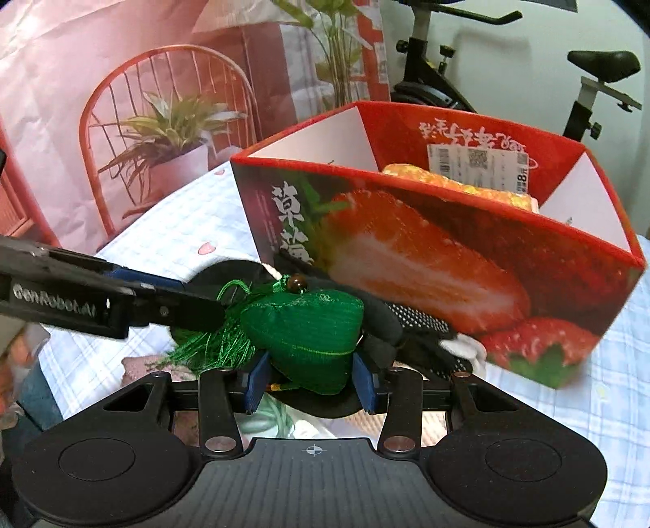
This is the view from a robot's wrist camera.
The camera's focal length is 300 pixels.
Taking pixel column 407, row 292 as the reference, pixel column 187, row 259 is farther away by 6 inches.
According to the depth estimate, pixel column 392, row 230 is 7 inches from the camera.
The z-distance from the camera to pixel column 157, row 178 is 22 inches.
